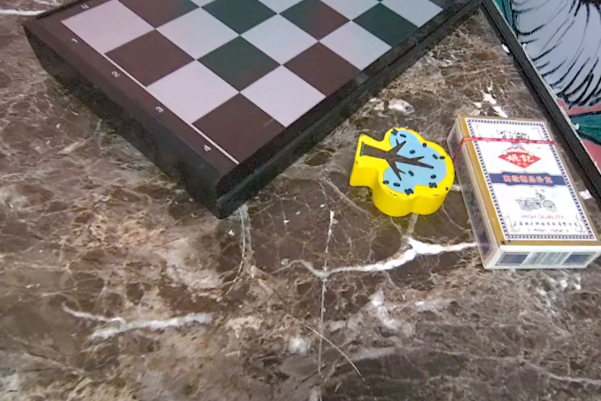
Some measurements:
Which half of the photo, right or left, would you crop off to keep the yellow-and-blue tree block at (x=407, y=173)? -> left
If the photo were rotated a quarter turn clockwise, would the yellow-and-blue tree block at (x=407, y=173) end up nearer the top or bottom? -> bottom
